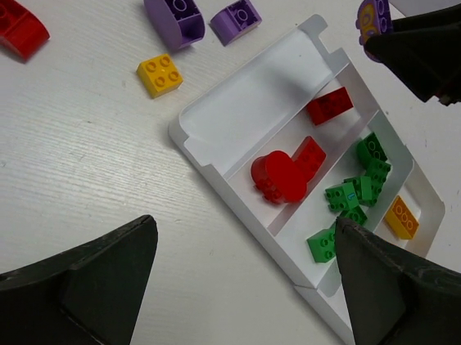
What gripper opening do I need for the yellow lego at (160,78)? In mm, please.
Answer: Roughly 35 mm.
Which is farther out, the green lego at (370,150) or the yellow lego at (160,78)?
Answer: Looks like the green lego.
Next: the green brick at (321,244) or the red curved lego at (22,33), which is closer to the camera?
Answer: That would be the red curved lego.
